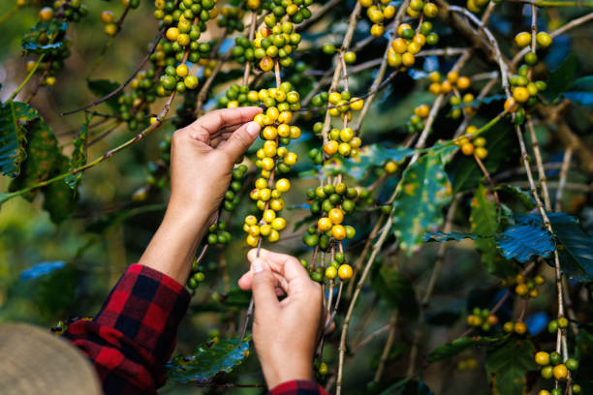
Tell me the distance from the viewpoint to the dark green leaf at pixel <44, 170>. [inches]
=> 32.5 inches
Could you estimate how far the sunlit leaf at pixel <421, 200> is from the camera? [inches]
=> 22.7 inches
Depth of point <11, 161> from the viewer? [inches]
=> 28.7 inches
Point <114, 299> is how far from the camera? [inches]
=> 28.1 inches
Checking: how far is point <415, 228> from my camera right now? [inches]
=> 22.2 inches
Say the depth of point <44, 282>. [inches]
=> 40.5 inches
